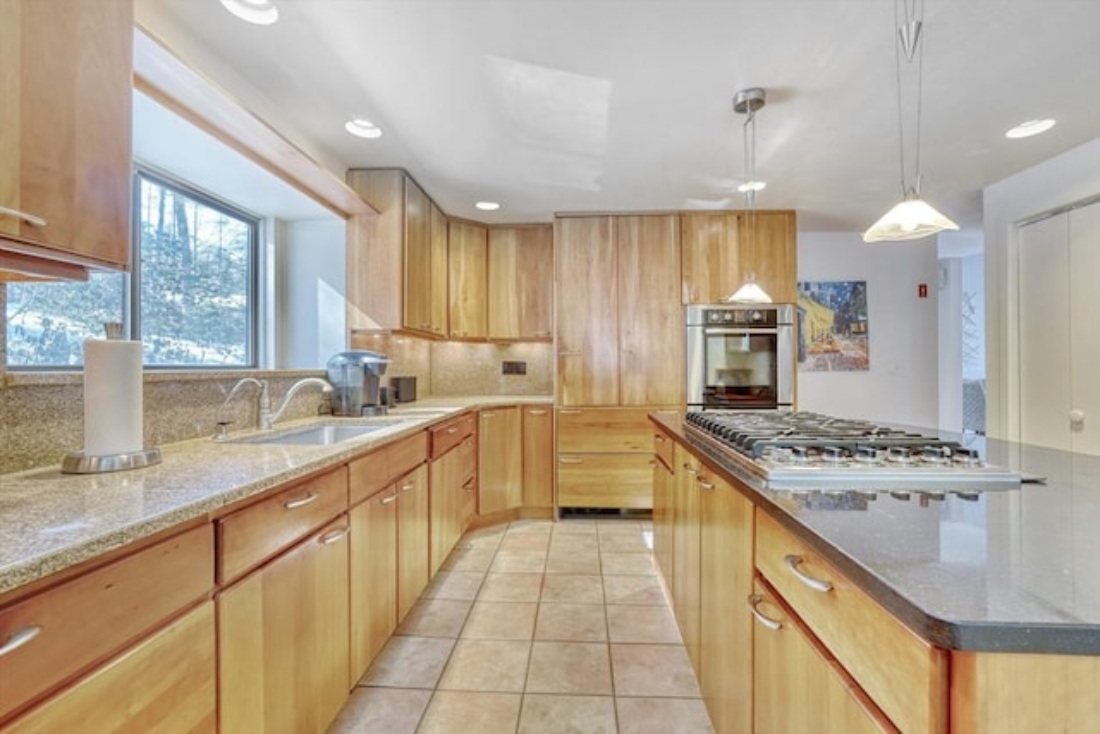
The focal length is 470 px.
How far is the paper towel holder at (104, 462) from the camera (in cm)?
109.2
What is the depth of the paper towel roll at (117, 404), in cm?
110.9
